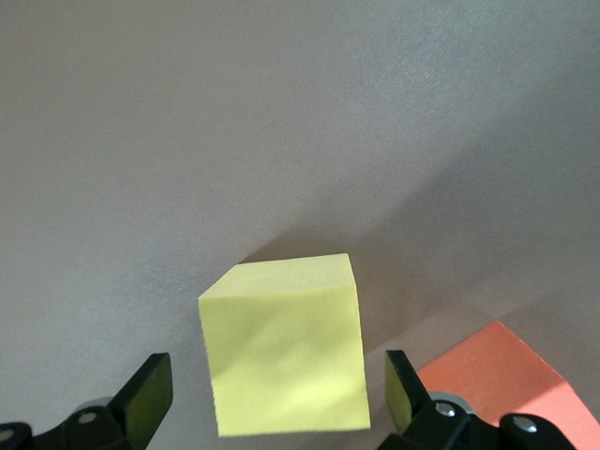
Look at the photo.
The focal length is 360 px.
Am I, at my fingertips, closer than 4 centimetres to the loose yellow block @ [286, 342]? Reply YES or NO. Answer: YES
